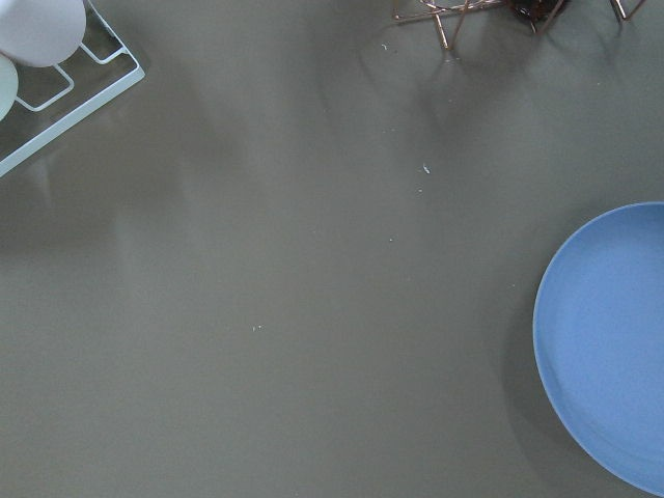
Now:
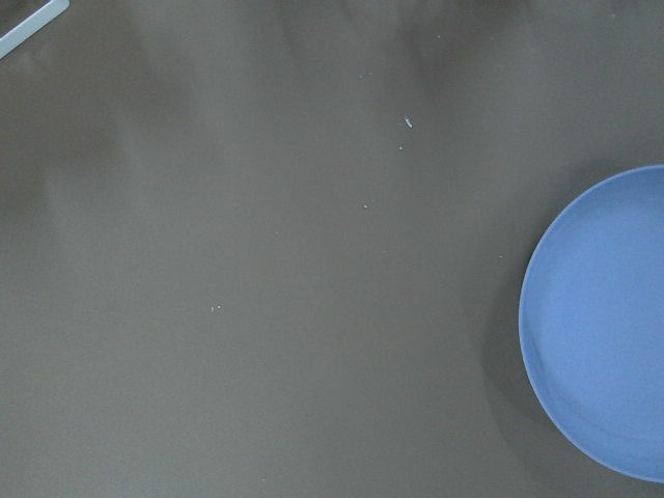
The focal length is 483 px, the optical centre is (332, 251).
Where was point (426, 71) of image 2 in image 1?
[440, 128]
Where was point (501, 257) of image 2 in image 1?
[513, 285]
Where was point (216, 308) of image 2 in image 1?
[256, 328]
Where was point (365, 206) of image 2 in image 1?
[390, 240]
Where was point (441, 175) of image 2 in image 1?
[456, 214]
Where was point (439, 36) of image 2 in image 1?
[450, 101]
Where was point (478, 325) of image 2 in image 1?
[495, 346]
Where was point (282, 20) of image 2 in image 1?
[319, 88]
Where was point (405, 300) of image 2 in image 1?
[427, 323]
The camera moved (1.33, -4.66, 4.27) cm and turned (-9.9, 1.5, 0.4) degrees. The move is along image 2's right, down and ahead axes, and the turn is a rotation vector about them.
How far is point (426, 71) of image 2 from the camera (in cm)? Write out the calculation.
In image 1: (440, 128)
Lens distortion: small
With the camera's turn undone = (440, 128) rotated by (9.9, -1.5, -0.4) degrees = (432, 34)
Disparity in y = 34 - 71 = -37 px
Pixels from centre = 34 - 251 = -217 px
Depth = (focal length * move down - pixels from centre * move ahead) / disparity = (483 * (-4.66) - (-217) * 4.27) / (-37) = (-2250.78 - (-926.59)) / (-37) = -1324.19 / (-37) = 35.8 cm
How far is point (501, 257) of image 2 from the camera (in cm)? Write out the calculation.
In image 1: (513, 285)
Lens distortion: small
With the camera's turn undone = (513, 285) rotated by (9.9, -1.5, -0.4) degrees = (499, 200)
Disparity in y = 200 - 257 = -57 px
Pixels from centre = 200 - 251 = -51 px
Depth = (focal length * move down - pixels from centre * move ahead) / disparity = (483 * (-4.66) - (-51) * 4.27) / (-57) = (-2250.78 - (-217.77)) / (-57) = -2033.01 / (-57) = 35.7 cm
